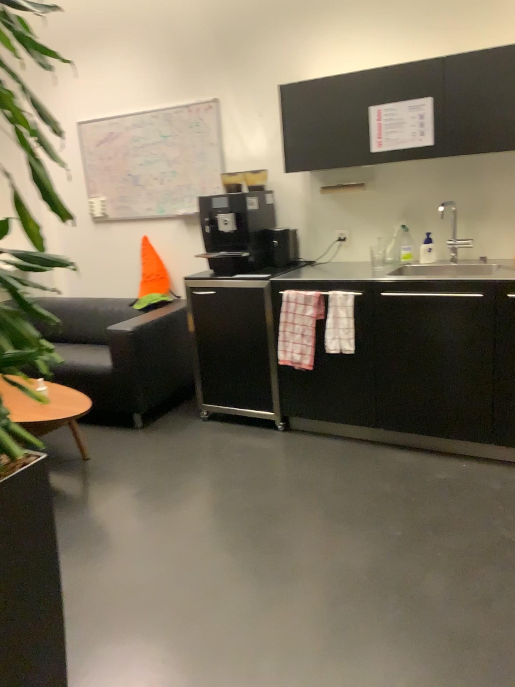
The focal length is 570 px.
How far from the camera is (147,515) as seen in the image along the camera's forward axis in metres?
2.53

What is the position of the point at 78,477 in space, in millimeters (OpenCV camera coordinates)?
(-909, 721, 2914)

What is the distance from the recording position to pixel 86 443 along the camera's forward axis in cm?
336

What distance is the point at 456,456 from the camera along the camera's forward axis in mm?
2818

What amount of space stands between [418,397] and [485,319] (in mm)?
509

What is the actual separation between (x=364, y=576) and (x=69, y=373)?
7.57 feet

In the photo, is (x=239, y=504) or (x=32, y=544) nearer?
(x=32, y=544)

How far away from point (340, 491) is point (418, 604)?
76 cm

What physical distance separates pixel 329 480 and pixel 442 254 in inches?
55.4

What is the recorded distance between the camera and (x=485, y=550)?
211 cm

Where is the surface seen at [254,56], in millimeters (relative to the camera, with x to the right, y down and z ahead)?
(-9, -1679, 3441)

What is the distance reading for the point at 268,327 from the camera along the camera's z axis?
3.16m

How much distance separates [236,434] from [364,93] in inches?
77.0

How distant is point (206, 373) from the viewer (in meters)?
3.51

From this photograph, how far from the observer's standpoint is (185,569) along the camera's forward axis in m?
2.16

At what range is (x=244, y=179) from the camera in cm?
342

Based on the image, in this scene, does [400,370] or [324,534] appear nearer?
[324,534]

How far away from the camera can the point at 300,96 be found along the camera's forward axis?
303 centimetres

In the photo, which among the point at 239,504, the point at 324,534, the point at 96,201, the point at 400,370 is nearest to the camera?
the point at 324,534

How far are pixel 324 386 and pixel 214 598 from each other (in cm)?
137

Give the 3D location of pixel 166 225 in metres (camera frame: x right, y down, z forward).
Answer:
(-0.63, -0.77, 3.99)

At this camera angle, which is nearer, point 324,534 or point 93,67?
point 324,534

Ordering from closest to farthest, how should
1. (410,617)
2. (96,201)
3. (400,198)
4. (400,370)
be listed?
(410,617), (400,370), (400,198), (96,201)
